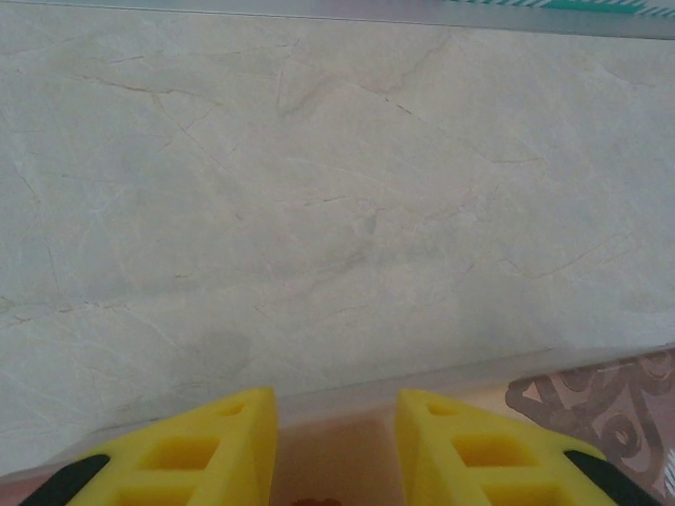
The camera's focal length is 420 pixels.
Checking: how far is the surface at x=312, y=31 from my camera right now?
223 millimetres
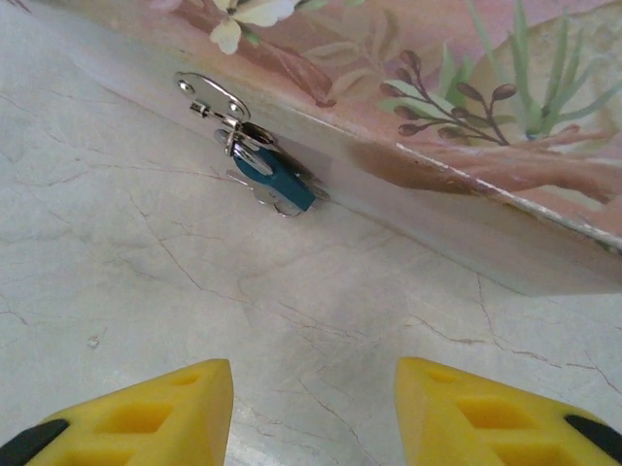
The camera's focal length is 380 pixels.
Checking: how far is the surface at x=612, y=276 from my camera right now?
80 millimetres
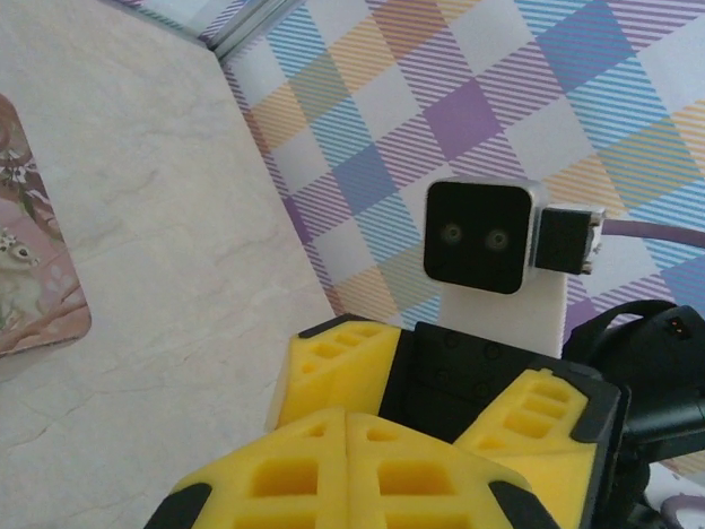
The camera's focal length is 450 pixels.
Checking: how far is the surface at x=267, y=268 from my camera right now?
605 millimetres
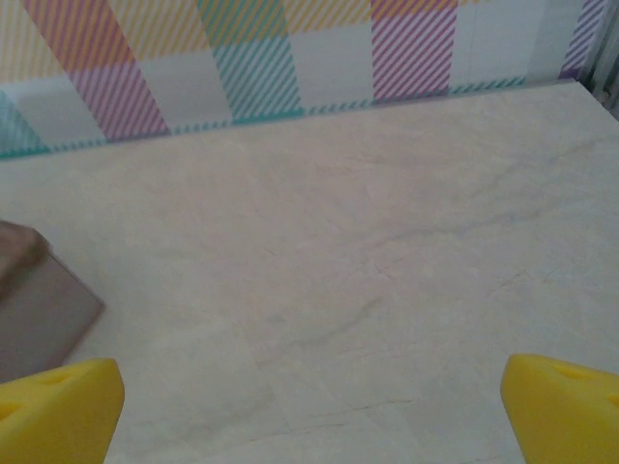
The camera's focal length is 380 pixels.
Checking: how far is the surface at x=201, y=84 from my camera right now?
442 millimetres
